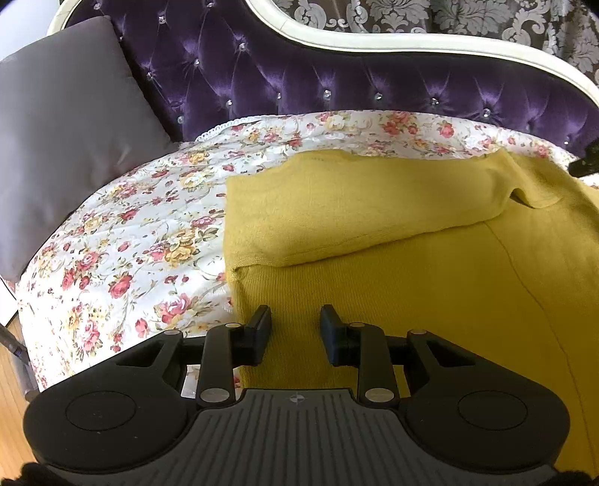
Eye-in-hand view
> Compare the floral bed cover @ (142, 232) with the purple tufted headboard @ (337, 75): which one is closer to the camera? Answer in JSON.
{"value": "floral bed cover"}
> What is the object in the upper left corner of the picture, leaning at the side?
A grey cushion
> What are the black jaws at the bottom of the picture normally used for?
Gripping and holding objects
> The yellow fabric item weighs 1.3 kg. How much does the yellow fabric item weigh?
1.3 kg
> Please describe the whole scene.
A mustard-yellow knit garment lies partly folded on a white cover printed with flowers, with a grey cushion to the left. Behind it is a purple tufted panel with shiny buttons and a white curved frame, and patterned fabric hangs above that. A black two-jawed gripper reaches in from the bottom, and part of another dark object shows at the right edge.
